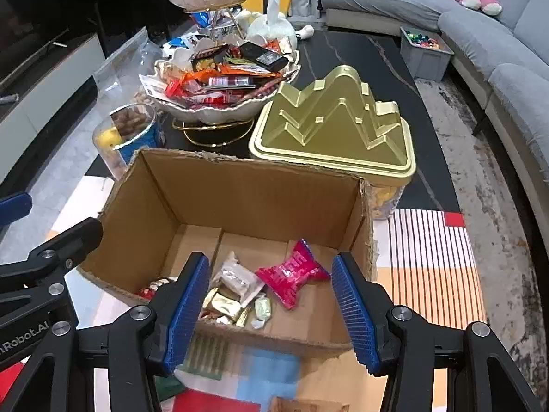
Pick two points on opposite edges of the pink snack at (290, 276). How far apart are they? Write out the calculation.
Actual size ≈ 5.9 cm
Edge pixels: (272, 290), (314, 259)
Size in pixels = √((314 - 272)² + (290 - 259)²) = 52 px
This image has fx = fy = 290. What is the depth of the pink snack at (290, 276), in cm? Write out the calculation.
Distance = focal length · actual size / size in pixels = 290 · 5.9 / 52 = 32.9 cm
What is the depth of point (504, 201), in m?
0.84
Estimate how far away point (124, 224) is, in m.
0.26
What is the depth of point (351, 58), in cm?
72.5
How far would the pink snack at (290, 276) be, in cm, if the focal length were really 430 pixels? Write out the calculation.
Distance = focal length · actual size / size in pixels = 430 · 5.9 / 52 = 48.8 cm
